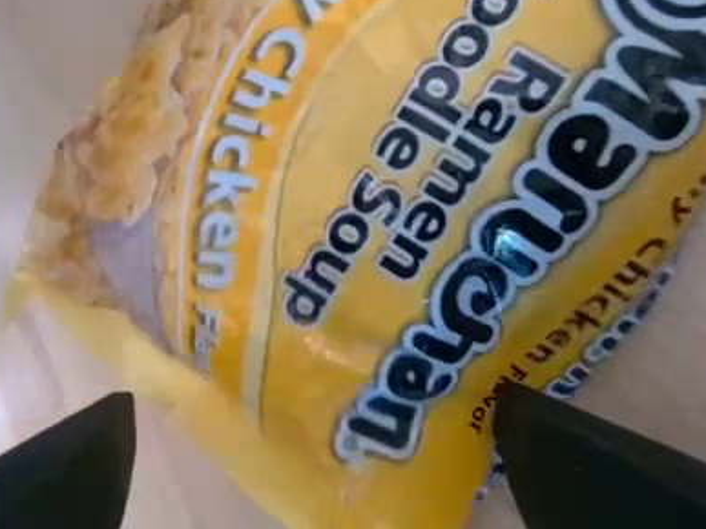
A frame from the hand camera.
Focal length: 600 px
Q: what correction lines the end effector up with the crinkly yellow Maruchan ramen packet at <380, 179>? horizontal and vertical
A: Jog 7 millimeters to the right and 44 millimeters up.
